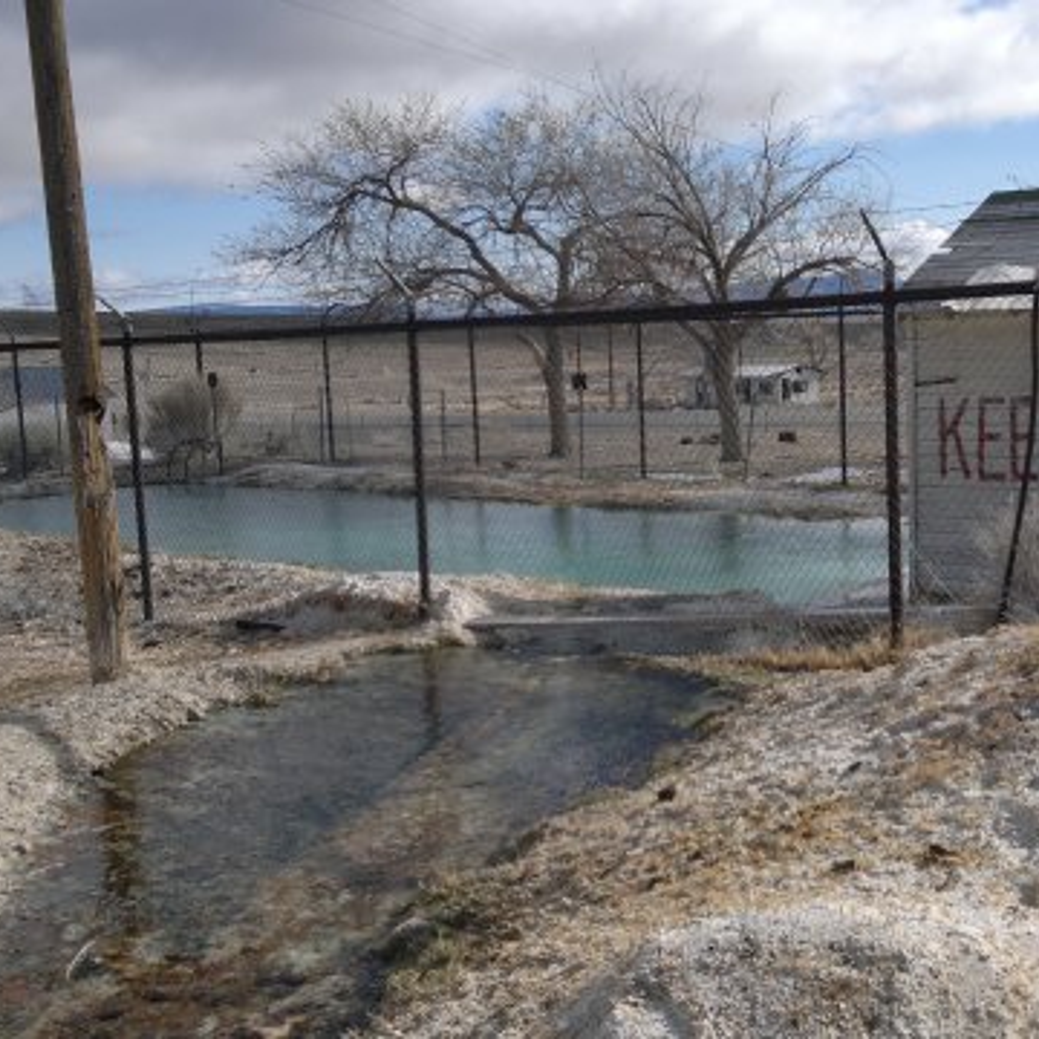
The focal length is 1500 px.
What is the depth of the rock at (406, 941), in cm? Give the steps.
Edges: (380, 957), (435, 921)
Actual size ≈ 22.3 cm
Size in the image = √((435 - 380)² + (957 - 921)²) = 66 px
Depth = focal length × actual size / size in the image = 1500 × 22.3 / 66 = 506.8 cm
